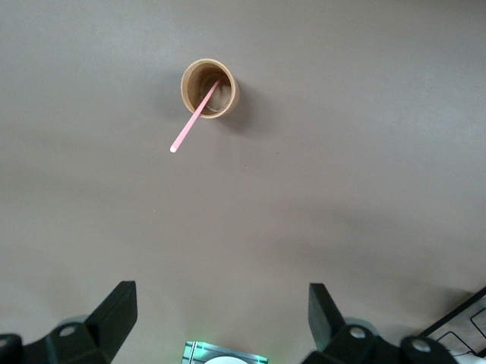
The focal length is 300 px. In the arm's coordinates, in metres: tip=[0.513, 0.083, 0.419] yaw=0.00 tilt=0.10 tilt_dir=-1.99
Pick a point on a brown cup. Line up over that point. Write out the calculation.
Brown cup: at (220, 100)
Where the gripper would land: (246, 168)
Gap right in the image ≈ -0.045 m
Gap up in the image ≈ 0.129 m
Image right, in the arm's axes = (cos(yaw), sin(yaw)) = (cos(0.00), sin(0.00)) = (1.000, 0.000)
Image up, in the arm's axes = (-sin(yaw), cos(yaw)) = (0.000, 1.000)
Move = gap right × image right + gap up × image up = -0.045 × (1.000, 0.000) + 0.129 × (0.000, 1.000) = (-0.045, 0.129) m
New position = tip + move = (0.513, 0.083) + (-0.045, 0.129) = (0.468, 0.212) m
Distance to move = √((-0.045)² + 0.129²) = 0.137 m
Lined up before moving (within 0.02 m)? 0.137 ≥ 0.02, so no
